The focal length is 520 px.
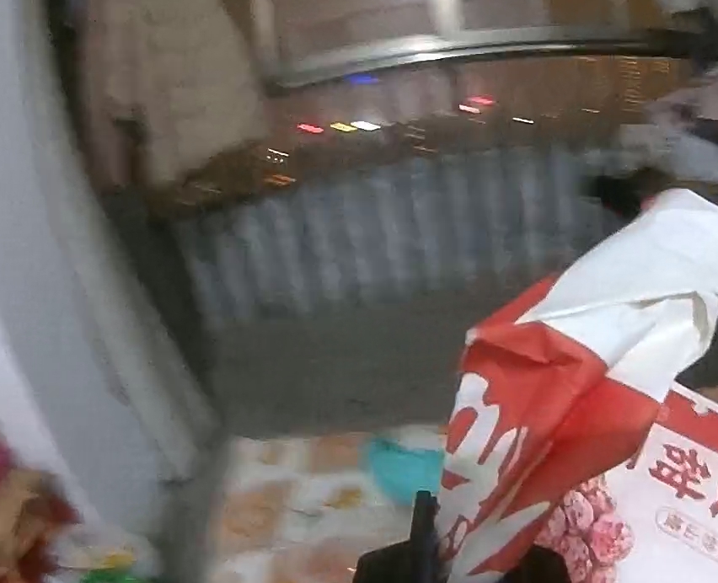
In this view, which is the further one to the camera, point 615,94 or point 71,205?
point 615,94

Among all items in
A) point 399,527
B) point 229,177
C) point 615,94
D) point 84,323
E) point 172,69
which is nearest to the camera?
point 399,527

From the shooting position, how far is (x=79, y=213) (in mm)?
1158

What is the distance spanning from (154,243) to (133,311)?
3.294ft

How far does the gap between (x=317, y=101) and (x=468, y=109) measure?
61.5cm

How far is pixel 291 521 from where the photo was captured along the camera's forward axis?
440mm

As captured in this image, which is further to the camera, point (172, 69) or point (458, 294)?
point (458, 294)

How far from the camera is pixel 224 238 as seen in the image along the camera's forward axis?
2.279 m

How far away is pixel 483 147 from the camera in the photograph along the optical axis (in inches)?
80.95

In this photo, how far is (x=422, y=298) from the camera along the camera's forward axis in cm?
221.0

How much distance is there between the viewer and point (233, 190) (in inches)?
87.03

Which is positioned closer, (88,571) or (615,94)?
(88,571)

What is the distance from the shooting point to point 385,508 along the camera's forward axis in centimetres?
41.7

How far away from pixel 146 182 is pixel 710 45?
2.122 metres

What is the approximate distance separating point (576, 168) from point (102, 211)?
176.5cm

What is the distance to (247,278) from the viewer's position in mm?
2327

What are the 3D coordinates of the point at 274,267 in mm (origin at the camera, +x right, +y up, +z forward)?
(-379, 113, 2302)

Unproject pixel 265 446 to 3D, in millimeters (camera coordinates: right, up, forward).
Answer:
(-113, -177, 587)

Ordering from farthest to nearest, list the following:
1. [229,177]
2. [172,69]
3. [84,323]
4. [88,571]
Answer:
1. [229,177]
2. [172,69]
3. [84,323]
4. [88,571]

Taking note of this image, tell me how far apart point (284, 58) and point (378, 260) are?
101.8 cm

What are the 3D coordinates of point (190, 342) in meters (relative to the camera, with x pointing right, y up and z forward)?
(-0.792, -0.212, 2.340)

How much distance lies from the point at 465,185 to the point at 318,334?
85.9 centimetres

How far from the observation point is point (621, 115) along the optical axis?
188.9 cm
